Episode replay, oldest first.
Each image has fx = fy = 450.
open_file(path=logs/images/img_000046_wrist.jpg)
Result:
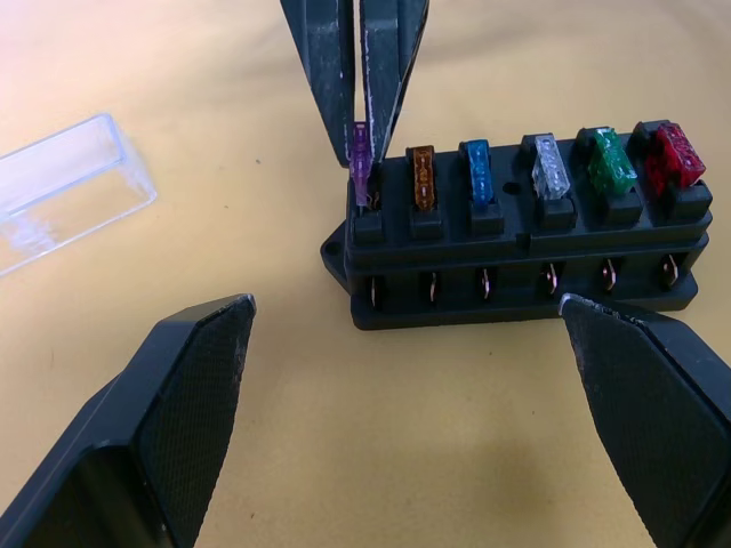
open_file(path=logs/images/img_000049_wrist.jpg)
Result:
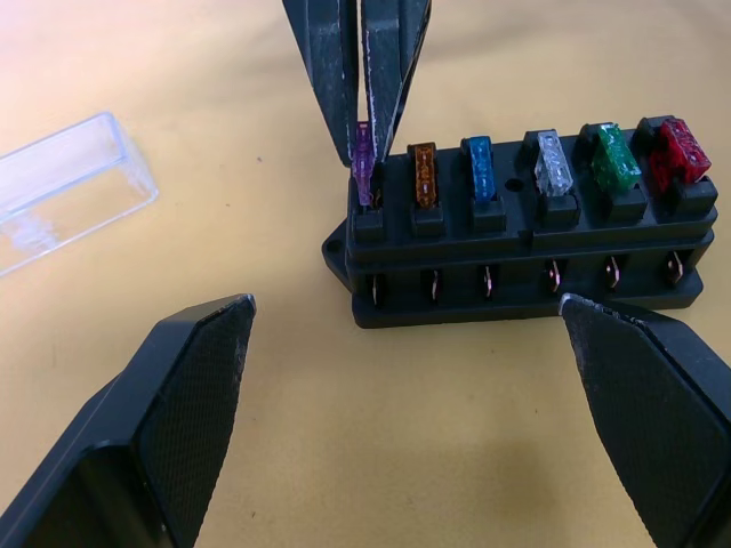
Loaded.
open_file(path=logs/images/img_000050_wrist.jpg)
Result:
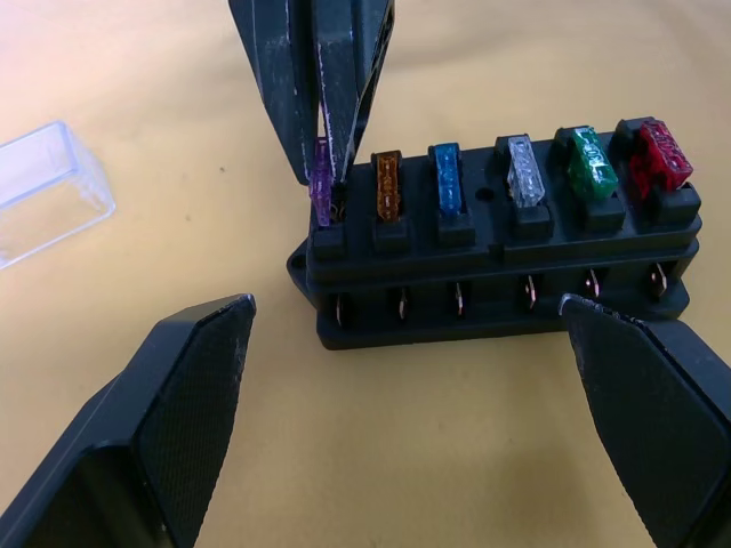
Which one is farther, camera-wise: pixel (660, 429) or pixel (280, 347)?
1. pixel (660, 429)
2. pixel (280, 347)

2

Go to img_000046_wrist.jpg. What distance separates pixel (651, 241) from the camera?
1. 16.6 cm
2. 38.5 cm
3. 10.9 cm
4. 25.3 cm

3

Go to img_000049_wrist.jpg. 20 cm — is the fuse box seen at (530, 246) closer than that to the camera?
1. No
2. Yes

2

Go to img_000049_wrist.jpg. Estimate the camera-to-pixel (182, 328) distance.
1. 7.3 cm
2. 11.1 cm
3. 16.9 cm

1

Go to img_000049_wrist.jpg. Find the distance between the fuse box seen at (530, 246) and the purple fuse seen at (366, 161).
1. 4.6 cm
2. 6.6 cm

1

